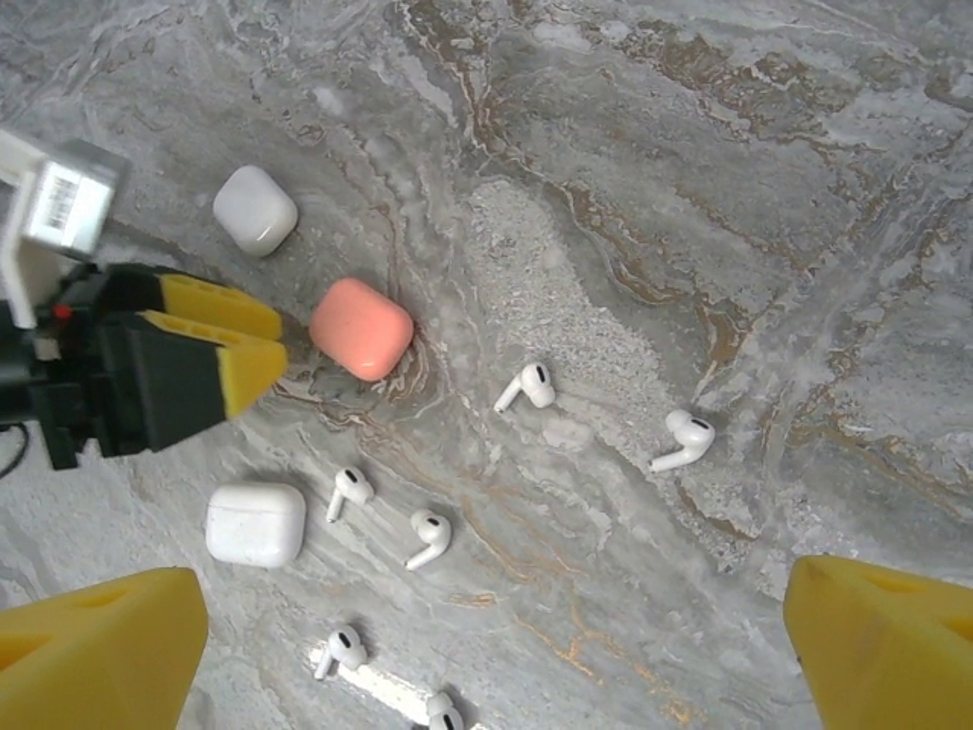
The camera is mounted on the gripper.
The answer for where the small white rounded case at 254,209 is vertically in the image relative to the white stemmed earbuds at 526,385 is up.
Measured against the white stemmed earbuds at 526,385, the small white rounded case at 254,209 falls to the left in the image.
